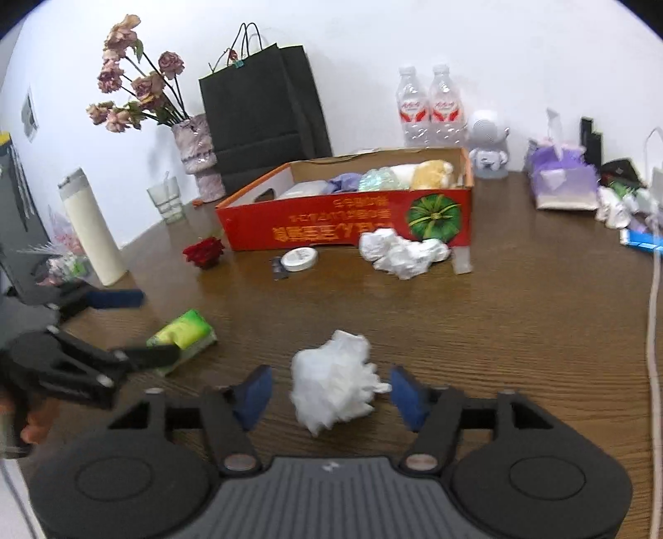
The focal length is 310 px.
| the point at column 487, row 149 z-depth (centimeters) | 48 |
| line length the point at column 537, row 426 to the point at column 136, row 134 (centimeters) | 126 |
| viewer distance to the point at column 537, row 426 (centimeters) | 7 |
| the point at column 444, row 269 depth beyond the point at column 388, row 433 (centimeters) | 12 |
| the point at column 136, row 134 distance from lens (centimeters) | 84 |
